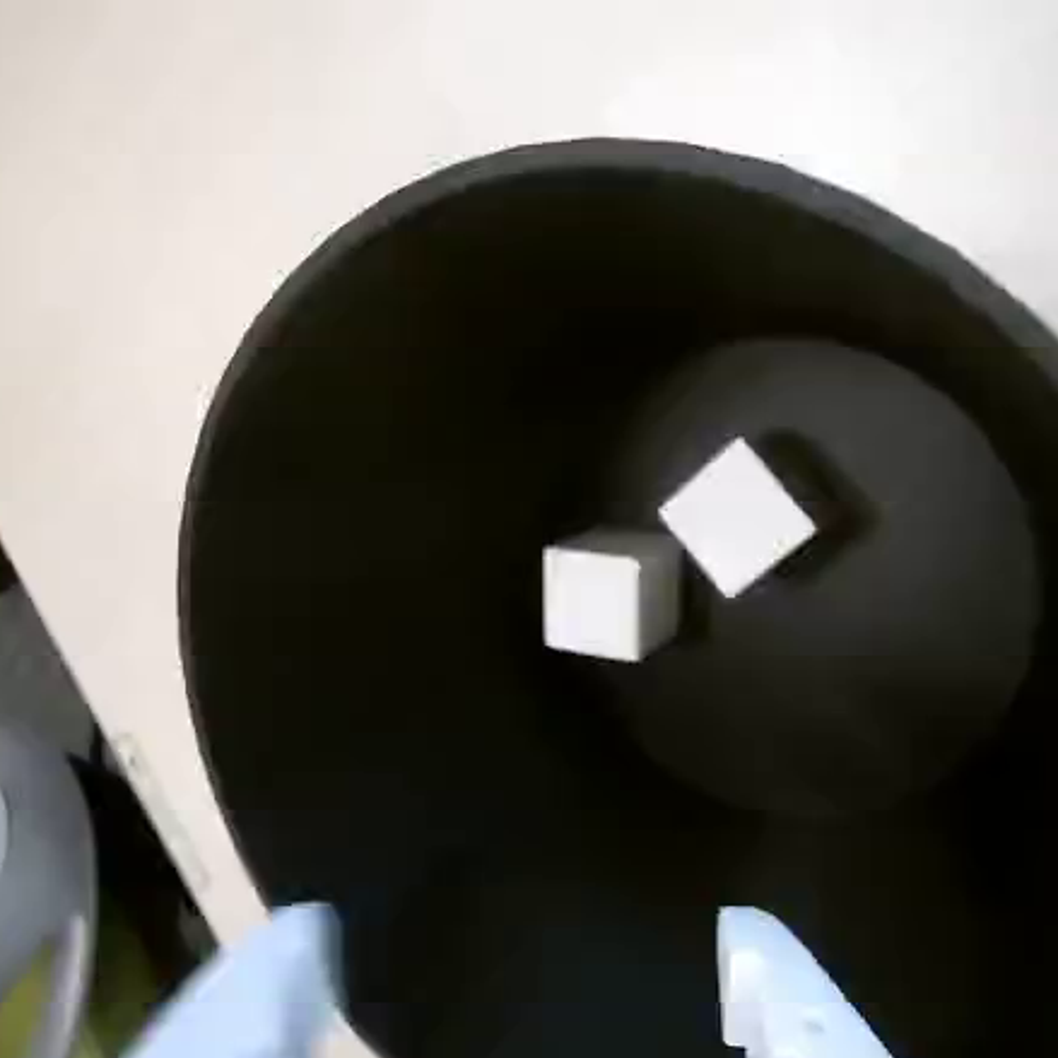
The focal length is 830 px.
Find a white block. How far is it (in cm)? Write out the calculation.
Location: (610, 579)
Edges: (545, 595), (678, 595)
Size in the image = 678 − 545 = 133 px
Real size ≈ 3.2 cm
Depth = focal length × real size ÷ size in the image = 830 × 3.2 ÷ 133 = 20.0 cm
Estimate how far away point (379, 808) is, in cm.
18.5
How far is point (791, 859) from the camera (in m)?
0.198
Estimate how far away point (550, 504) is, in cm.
20.7
